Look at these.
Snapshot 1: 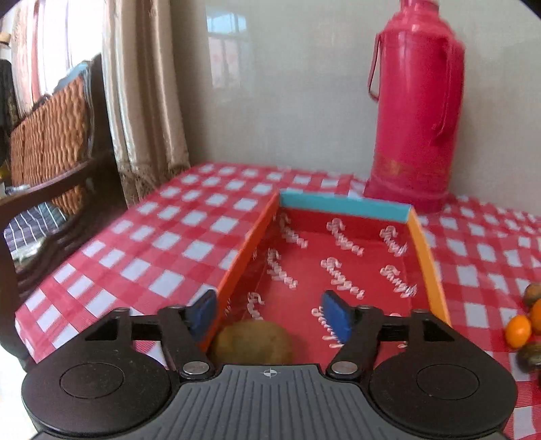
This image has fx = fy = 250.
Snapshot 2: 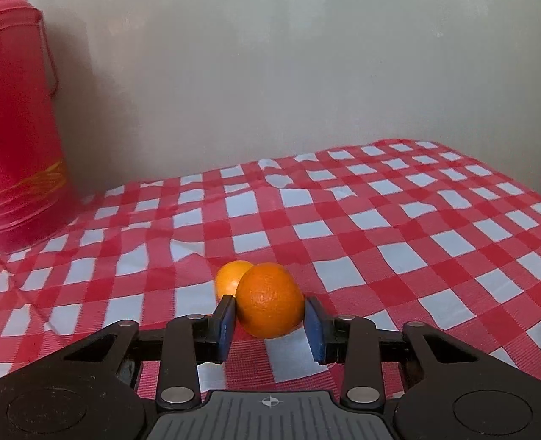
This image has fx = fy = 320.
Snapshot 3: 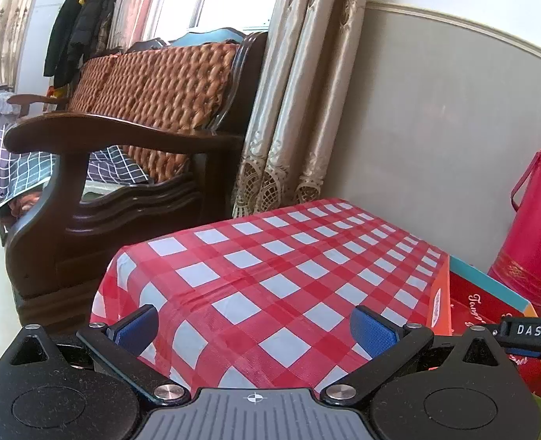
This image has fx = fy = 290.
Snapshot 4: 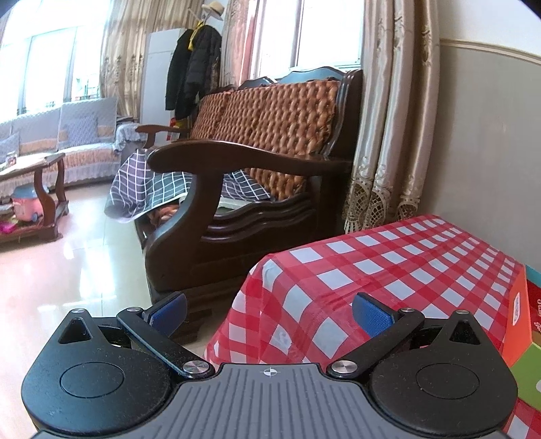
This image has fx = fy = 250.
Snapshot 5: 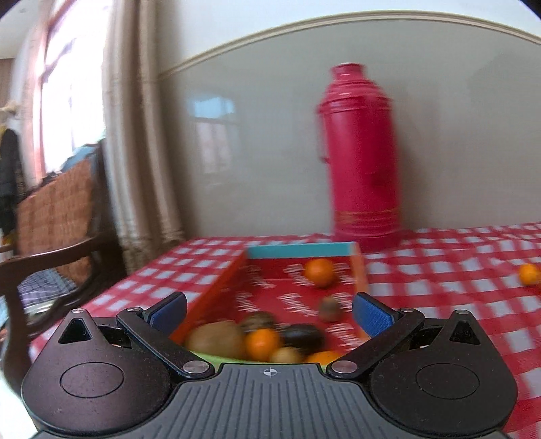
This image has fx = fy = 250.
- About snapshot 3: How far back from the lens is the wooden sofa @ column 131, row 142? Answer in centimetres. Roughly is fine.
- 51 cm
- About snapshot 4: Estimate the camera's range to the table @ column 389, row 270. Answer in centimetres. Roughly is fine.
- 30 cm
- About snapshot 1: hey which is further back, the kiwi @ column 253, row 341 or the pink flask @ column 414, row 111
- the pink flask
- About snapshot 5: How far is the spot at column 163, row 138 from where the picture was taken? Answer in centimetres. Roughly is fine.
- 65 cm
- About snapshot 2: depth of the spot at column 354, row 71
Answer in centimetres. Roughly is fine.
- 44 cm
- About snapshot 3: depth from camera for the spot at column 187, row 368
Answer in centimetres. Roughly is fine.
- 21 cm
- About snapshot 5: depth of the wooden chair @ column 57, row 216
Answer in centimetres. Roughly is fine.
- 82 cm
